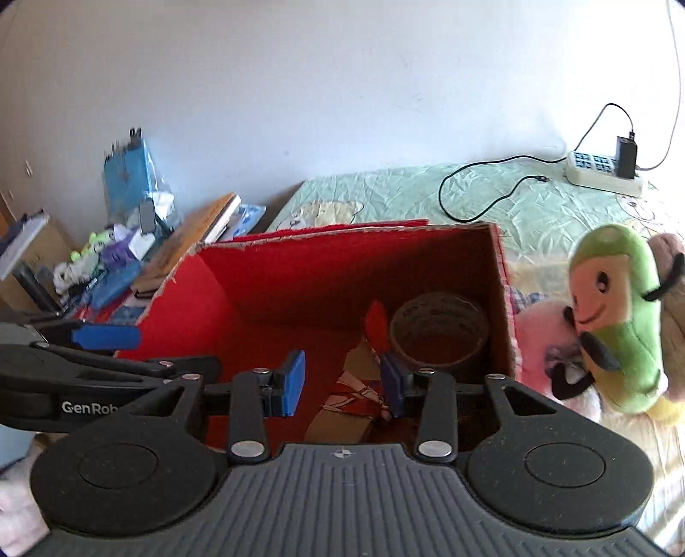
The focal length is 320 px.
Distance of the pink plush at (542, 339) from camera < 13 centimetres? No
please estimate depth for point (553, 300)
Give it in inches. About 8.7 inches.
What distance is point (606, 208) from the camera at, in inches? Approximately 14.9 inches.
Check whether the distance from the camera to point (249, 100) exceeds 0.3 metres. Yes
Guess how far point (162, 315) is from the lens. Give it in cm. It's roughly 26.9 centimetres from the lens.
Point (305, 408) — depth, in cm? The depth is 28.7 centimetres.
